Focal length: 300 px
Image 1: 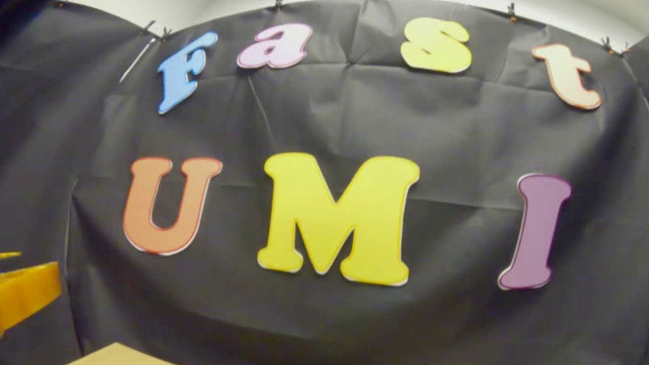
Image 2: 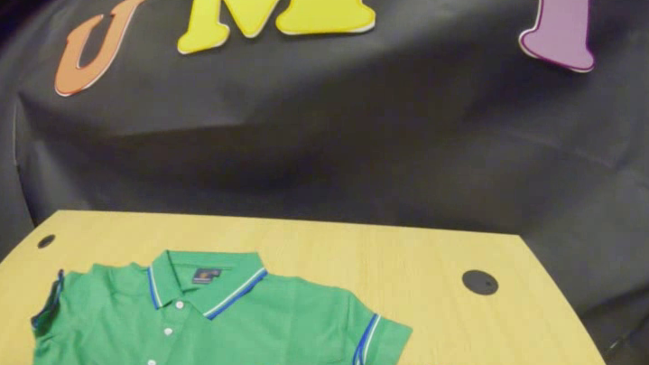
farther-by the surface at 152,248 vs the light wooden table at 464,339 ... 15 cm
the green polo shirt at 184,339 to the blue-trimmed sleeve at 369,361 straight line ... 18 cm
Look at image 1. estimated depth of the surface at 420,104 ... 67 cm
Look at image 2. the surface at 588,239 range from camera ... 37 cm
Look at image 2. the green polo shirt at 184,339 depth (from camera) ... 22 cm
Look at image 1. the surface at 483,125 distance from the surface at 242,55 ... 71 cm
